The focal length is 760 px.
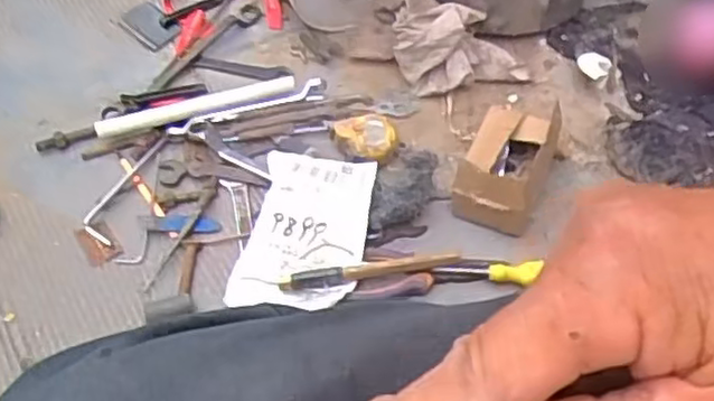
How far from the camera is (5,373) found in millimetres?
693

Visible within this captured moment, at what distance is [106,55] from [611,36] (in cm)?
64.3

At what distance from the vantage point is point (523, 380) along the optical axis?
160 millimetres

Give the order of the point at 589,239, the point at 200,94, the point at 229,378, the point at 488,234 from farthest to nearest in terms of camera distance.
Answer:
the point at 200,94 > the point at 488,234 > the point at 229,378 > the point at 589,239

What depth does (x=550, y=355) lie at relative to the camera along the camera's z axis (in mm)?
158

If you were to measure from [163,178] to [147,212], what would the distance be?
46 mm

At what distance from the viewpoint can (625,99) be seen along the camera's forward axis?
37.07 inches

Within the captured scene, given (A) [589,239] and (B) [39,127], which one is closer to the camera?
(A) [589,239]

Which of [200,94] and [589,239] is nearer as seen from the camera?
[589,239]

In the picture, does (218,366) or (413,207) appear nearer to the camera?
(218,366)

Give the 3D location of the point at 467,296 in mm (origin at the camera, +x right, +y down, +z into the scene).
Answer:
(110, 95, 763)

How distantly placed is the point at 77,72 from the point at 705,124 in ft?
2.410

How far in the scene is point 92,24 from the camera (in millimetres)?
941

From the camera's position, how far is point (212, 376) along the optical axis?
212 millimetres

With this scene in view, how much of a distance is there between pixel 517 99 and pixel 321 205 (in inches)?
12.51

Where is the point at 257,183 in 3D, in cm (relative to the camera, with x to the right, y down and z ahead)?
(-10.7, -1.9, 82.8)

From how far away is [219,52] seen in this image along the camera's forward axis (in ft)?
3.069

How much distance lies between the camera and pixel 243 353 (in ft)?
0.730

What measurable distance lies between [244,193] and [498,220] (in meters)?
0.276

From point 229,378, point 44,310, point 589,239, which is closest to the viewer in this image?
point 589,239

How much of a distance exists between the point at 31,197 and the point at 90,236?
0.260 ft

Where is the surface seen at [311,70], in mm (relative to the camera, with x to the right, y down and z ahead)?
(-55, -159, 935)

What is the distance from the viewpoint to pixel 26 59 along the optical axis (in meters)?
0.902
